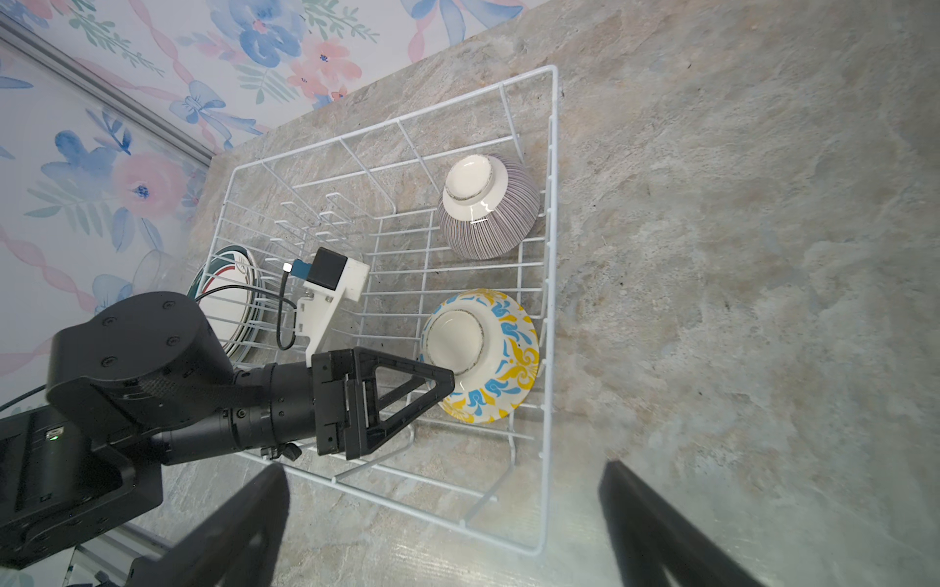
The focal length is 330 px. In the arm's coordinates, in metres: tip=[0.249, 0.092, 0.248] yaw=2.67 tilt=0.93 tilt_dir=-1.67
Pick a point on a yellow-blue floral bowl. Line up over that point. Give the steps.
Yellow-blue floral bowl: at (478, 335)
Spot straight below the gripper: (558, 448)
Offset right in the picture ≈ -0.038 m
Offset up in the picture ≈ 0.079 m
Picture right, in the arm's axes = (cos(yaw), sin(yaw)) = (cos(2.67), sin(2.67)) = (-0.891, 0.454)
Picture up, in the arm's axes = (-sin(yaw), cos(yaw)) = (-0.454, -0.891)
Move = offset right × picture right + offset up × picture up = -0.038 × (-0.891, 0.454) + 0.079 × (-0.454, -0.891) = (-0.002, -0.088) m
Goal = tip + move = (0.249, 0.092) + (-0.002, -0.088) = (0.247, 0.004) m
Length of the move = √((-0.002)² + (-0.088)²) = 0.088 m
Lined up already (within 0.02 m)? 0.088 ≥ 0.02, so no
